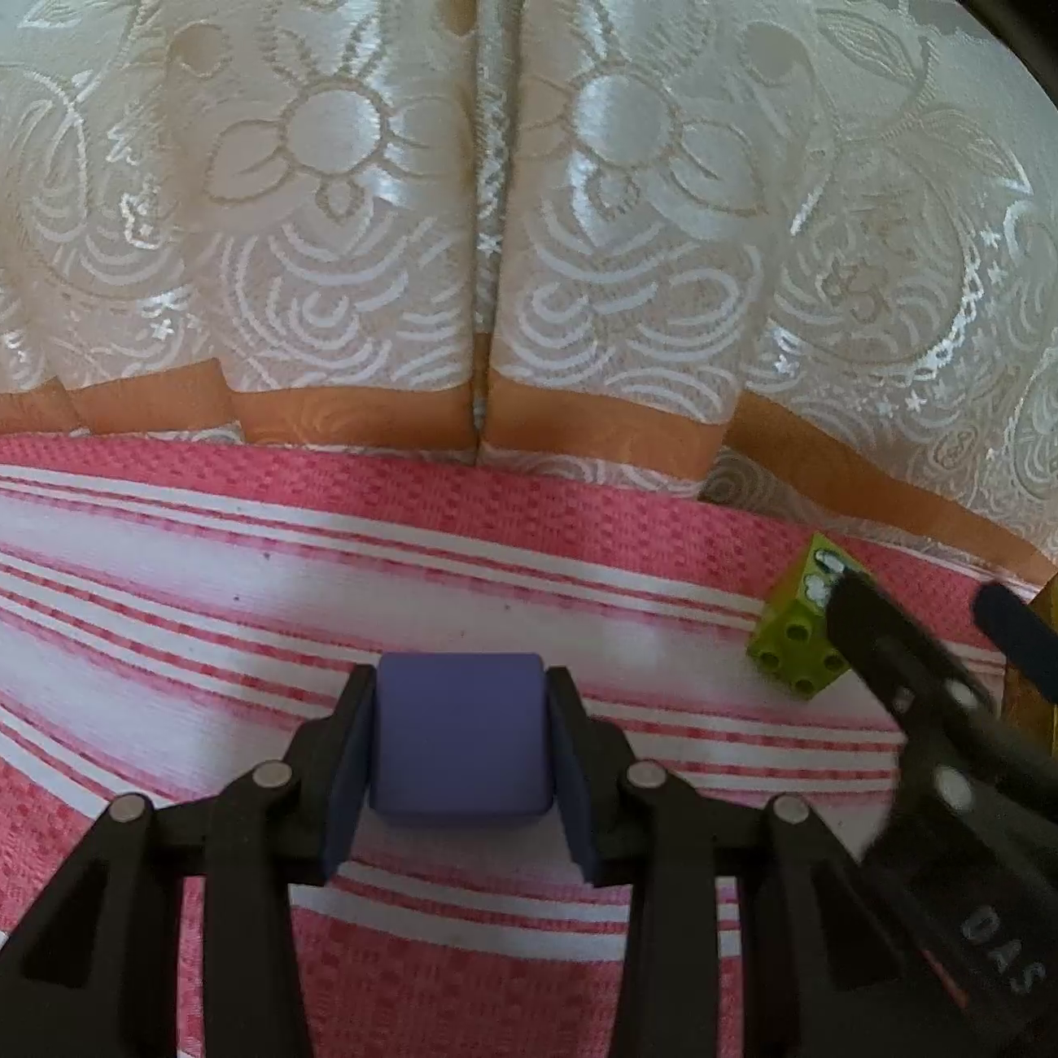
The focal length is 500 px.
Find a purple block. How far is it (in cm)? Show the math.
Location: (462, 736)
Edge pixels: (374, 739), (548, 739)
Apparent size = 548 - 374 = 174 px
True size ~ 3.8 cm
Depth = focal length * true size / apparent size = 500 * 3.8 / 174 = 10.9 cm
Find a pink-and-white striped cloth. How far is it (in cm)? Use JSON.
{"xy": [55, 626], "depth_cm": 12.8}
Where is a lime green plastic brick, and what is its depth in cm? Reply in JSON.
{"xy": [788, 644], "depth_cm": 12.8}
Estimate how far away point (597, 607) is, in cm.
15.2
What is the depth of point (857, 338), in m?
0.129
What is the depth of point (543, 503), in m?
0.179
